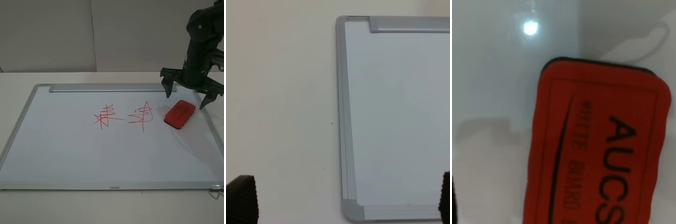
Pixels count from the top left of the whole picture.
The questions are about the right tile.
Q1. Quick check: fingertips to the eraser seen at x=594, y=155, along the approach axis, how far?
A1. roughly 4 cm

